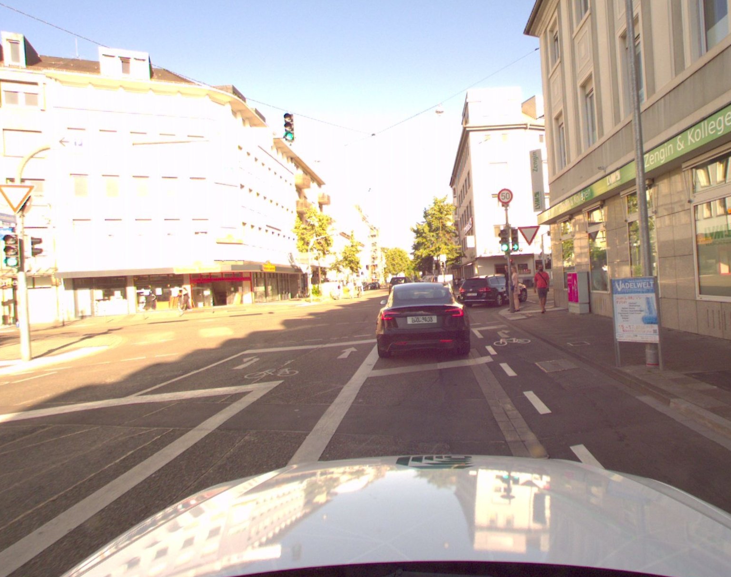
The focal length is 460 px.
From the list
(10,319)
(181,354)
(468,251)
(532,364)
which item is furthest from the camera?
(468,251)

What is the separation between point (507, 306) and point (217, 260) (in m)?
24.0

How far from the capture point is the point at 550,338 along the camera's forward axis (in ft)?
31.0

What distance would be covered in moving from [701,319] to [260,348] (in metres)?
9.62

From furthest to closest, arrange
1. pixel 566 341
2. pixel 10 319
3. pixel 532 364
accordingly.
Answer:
pixel 10 319
pixel 566 341
pixel 532 364

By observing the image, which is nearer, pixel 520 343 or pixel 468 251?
pixel 520 343

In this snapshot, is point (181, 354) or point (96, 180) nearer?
point (181, 354)

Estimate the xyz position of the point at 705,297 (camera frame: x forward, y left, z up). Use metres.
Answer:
(7.75, -6.28, -0.16)

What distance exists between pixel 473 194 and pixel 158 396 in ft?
139

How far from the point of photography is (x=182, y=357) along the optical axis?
1141 centimetres

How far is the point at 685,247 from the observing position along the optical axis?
826 cm

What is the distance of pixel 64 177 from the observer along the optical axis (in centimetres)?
3394

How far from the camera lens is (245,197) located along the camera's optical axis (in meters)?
39.7

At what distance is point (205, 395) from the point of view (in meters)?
6.96

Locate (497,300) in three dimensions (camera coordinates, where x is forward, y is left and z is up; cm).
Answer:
(2018, -600, -53)

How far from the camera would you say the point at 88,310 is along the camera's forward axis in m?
34.3

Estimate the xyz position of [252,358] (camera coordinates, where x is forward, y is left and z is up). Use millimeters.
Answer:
(10291, 2307, -1455)

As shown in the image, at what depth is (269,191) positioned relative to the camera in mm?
45838

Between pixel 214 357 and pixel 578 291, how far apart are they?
34.4 feet

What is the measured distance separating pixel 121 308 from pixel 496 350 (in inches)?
1263

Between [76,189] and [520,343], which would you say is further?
[76,189]

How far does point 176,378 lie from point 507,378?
5.62 meters

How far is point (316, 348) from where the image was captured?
11235 millimetres
